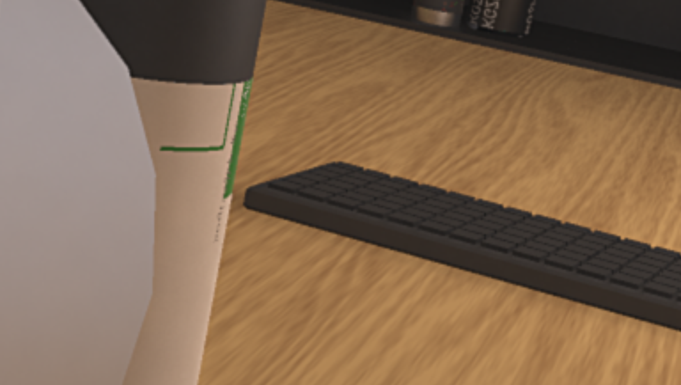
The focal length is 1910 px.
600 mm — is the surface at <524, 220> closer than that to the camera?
Nope

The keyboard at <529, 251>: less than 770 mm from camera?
Nope

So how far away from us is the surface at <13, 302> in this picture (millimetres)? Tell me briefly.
The surface at <13, 302> sits 303 mm from the camera.

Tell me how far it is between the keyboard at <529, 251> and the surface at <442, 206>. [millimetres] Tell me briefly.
From the keyboard at <529, 251> to the surface at <442, 206> it is 88 mm.

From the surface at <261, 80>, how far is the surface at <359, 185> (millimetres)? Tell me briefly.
From the surface at <261, 80> to the surface at <359, 185> it is 430 mm.

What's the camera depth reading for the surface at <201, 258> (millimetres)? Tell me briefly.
Measured from the camera, the surface at <201, 258> is 603 mm away.

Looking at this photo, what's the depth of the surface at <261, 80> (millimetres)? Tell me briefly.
The surface at <261, 80> sits 1569 mm from the camera.

